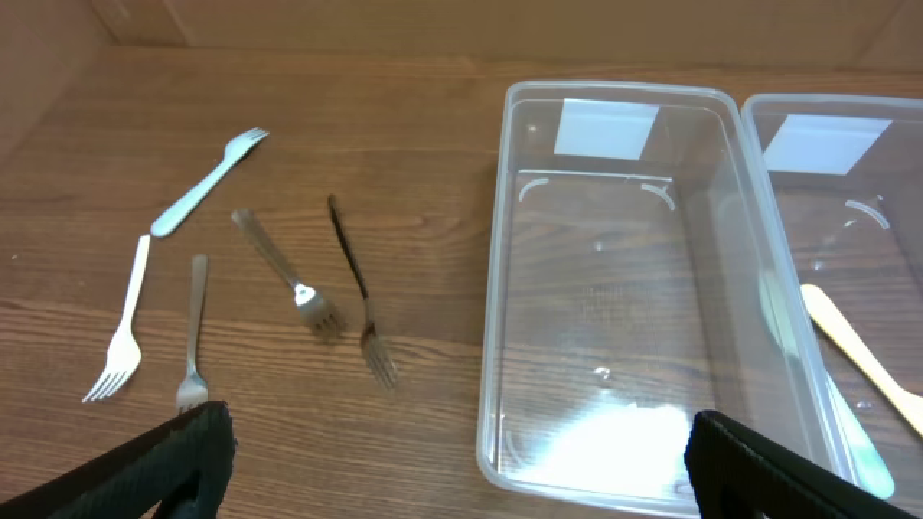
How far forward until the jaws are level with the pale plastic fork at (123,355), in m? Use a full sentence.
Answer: Only counting the approach direction, the pale plastic fork at (123,355) is forward of the fingertip plane by 0.233m.
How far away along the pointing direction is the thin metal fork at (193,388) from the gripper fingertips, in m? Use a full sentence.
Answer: Looking down the gripper's axis, the fingertips are behind the thin metal fork at (193,388) by 0.210m.
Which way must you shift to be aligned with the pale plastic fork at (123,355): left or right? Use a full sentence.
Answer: The pale plastic fork at (123,355) is positioned to the gripper's left.
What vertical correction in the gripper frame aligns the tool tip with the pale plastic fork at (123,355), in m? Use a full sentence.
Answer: The TCP, moving up or down in the tool frame to center on the pale plastic fork at (123,355), needs to go 0.162m down.
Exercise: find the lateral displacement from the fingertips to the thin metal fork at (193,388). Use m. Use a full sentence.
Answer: Centering the tool tip on the thin metal fork at (193,388) calls for a sideways translation of 0.209m to the left.
